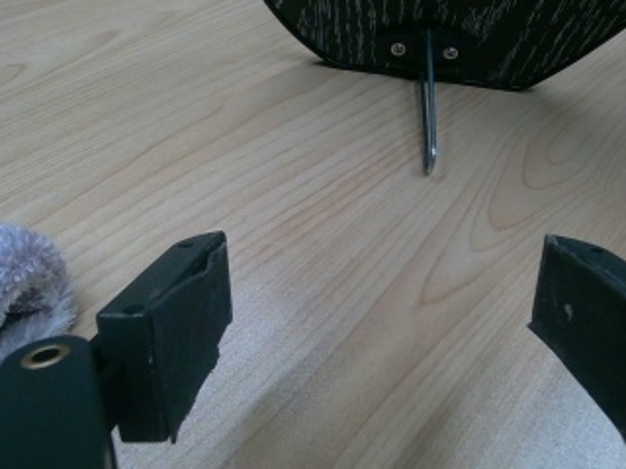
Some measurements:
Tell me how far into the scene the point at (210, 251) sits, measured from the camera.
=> About 8.3 cm
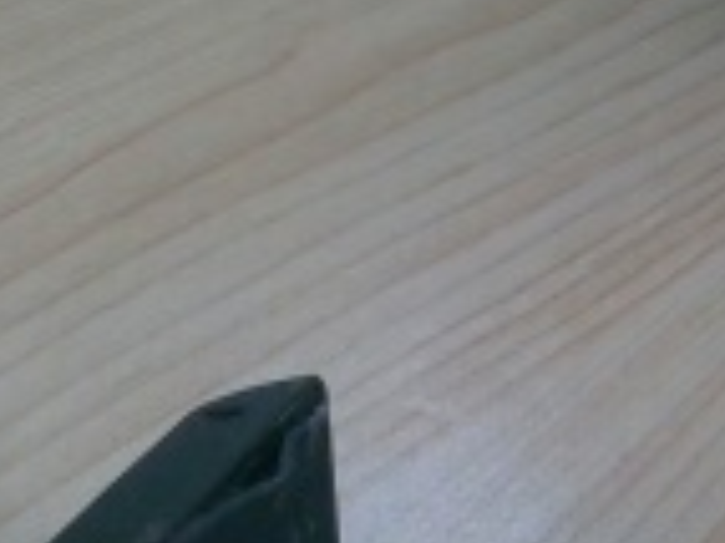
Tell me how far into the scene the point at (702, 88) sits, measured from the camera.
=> About 19.9 cm
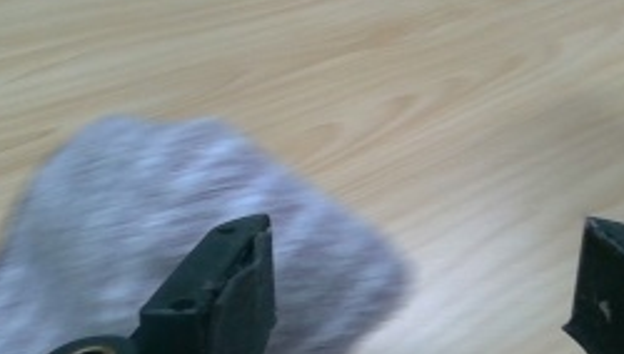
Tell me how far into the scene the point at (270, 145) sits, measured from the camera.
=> About 26.3 cm
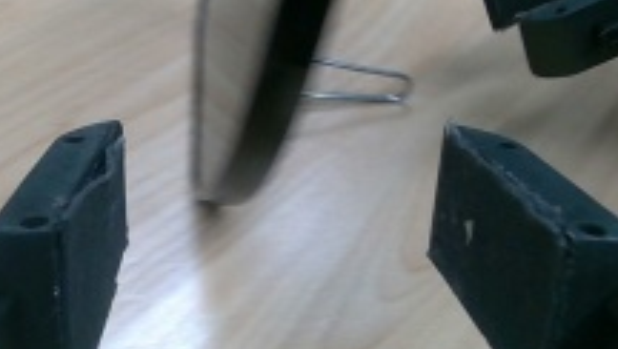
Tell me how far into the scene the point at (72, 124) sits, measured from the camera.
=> About 22.5 cm
